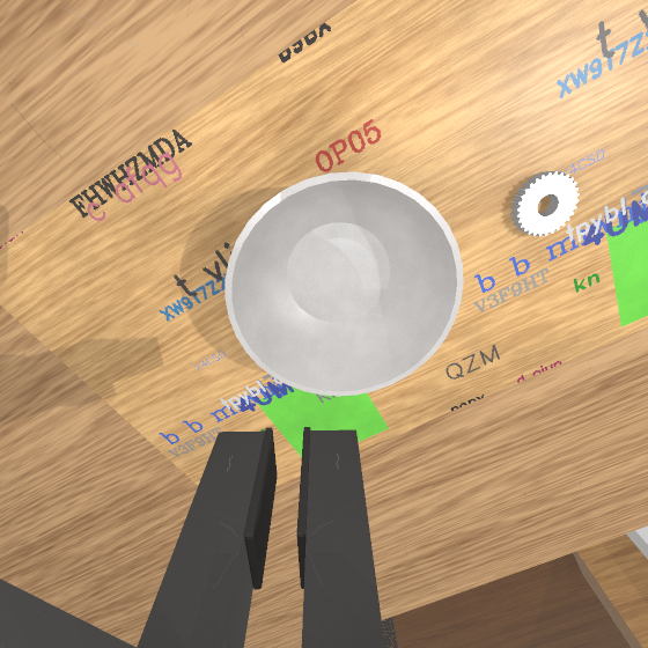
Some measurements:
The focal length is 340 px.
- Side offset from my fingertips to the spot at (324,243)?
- Right: 11 mm.
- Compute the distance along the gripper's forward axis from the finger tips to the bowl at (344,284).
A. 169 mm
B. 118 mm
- B. 118 mm
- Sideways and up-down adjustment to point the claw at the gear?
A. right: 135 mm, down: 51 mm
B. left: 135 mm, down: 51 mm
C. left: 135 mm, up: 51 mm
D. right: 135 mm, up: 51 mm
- D. right: 135 mm, up: 51 mm
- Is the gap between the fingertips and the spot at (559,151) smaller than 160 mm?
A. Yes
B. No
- B. No
